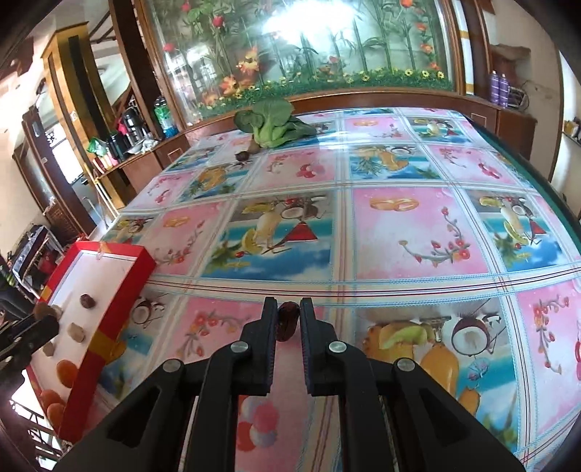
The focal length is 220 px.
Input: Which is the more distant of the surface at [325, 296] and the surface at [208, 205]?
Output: surface at [208, 205]
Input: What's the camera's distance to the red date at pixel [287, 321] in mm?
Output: 122
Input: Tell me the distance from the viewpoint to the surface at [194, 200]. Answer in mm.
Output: 317
